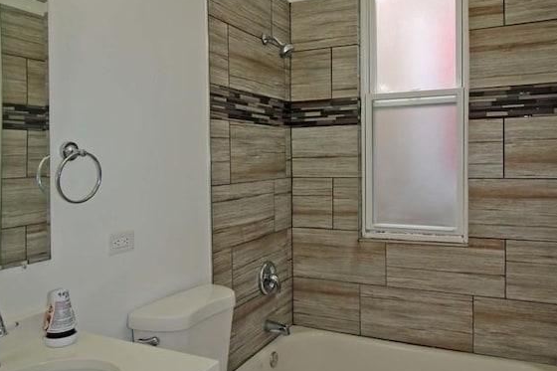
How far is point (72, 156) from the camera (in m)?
1.395
